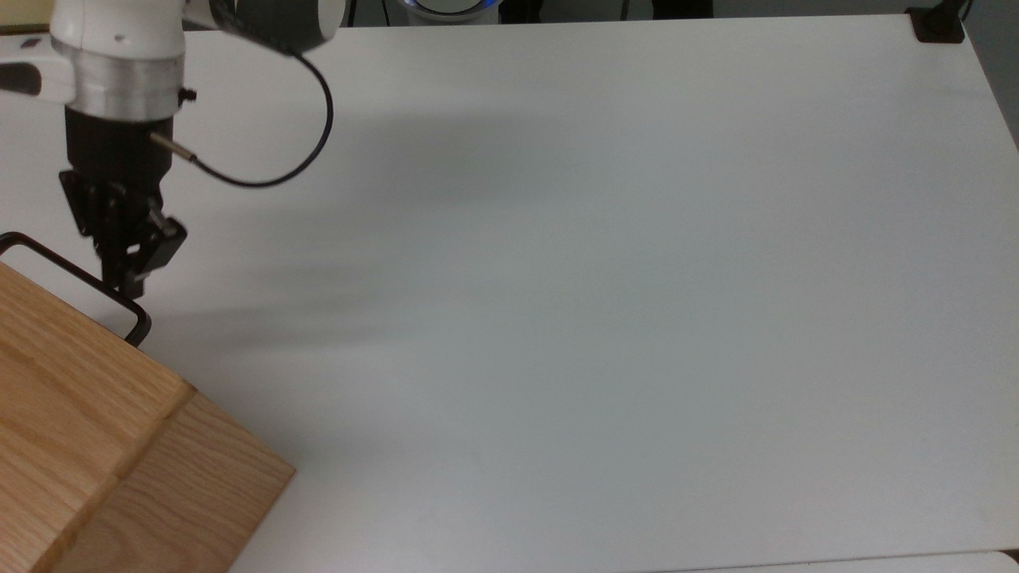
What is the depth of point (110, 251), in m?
0.618
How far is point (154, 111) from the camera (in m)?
0.525
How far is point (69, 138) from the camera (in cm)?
53.5
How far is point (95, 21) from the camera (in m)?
0.477
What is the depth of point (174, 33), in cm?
51.5
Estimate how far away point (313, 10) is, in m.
0.545
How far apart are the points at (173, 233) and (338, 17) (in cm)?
22.0
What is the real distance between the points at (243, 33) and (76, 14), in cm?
12.1
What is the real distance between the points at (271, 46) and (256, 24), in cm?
3.0
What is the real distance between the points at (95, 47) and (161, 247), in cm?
15.7
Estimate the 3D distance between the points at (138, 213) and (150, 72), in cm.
11.8
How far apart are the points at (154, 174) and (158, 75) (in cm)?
8.4
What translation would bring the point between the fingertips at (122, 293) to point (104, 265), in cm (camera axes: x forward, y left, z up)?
-2.0, 0.4, 2.4
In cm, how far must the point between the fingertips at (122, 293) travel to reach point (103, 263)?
3.3
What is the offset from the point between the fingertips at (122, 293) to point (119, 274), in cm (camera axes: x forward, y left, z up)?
-2.8, -1.3, 1.6
